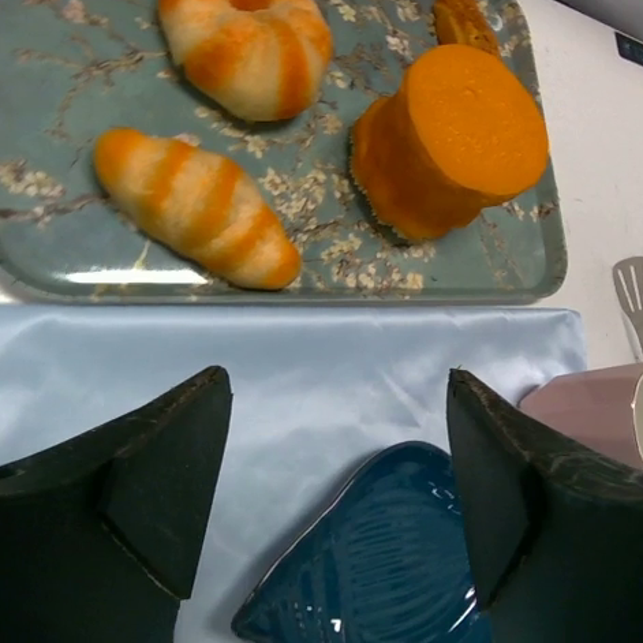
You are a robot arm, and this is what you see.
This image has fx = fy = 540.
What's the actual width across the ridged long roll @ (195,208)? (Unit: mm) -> 60 mm, roughly.
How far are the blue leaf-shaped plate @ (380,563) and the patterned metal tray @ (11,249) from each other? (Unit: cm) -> I'd say 28.1 cm.
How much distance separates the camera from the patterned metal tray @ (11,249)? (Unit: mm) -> 273 mm or so.
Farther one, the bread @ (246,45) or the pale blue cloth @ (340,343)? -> The pale blue cloth, I'd say.
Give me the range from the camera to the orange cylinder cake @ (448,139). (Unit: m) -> 0.332 m or so.
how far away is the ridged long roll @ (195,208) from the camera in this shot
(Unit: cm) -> It's 29.3 cm away.
